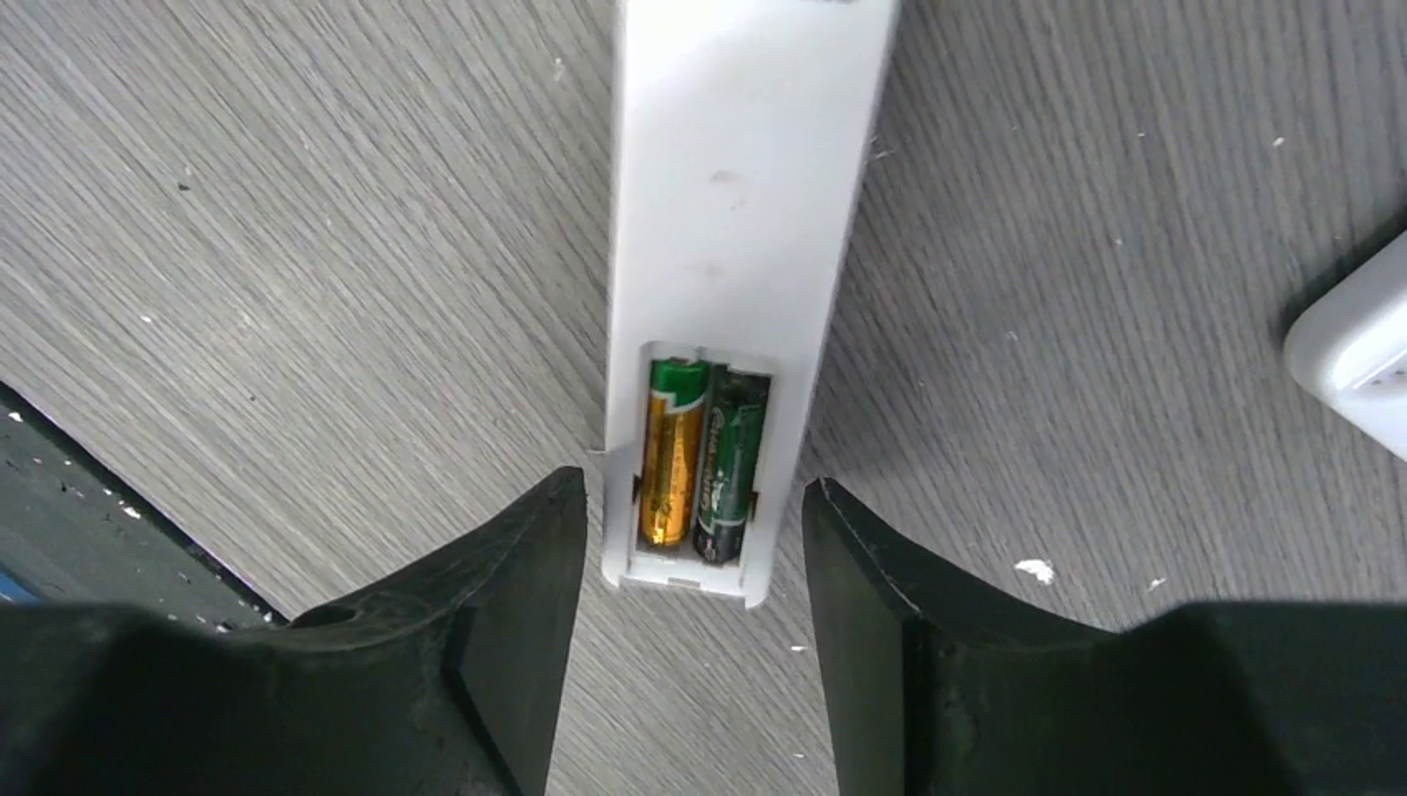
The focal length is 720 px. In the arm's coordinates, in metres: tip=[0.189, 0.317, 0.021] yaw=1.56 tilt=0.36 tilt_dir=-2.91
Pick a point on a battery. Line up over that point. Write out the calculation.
Battery: pixel (676, 413)
Spot straight below the gripper: (692, 481)
Error right in the picture ~ -0.001 m
Error up in the picture ~ 0.024 m
Picture right, in the arm's axes = (cos(yaw), sin(yaw)) = (cos(1.56), sin(1.56)) = (0.011, 1.000)
Picture up, in the arm's axes = (-sin(yaw), cos(yaw)) = (-1.000, 0.011)
Move = error right * picture right + error up * picture up = -0.001 * (0.011, 1.000) + 0.024 * (-1.000, 0.011) = (-0.024, -0.001) m
New position = tip + move = (0.189, 0.317) + (-0.024, -0.001) = (0.165, 0.316) m
Length of the move = sqrt((-0.024)**2 + (-0.001)**2) = 0.024 m
Lined up before the move (within 0.02 m)? 0.024 >= 0.02, so no
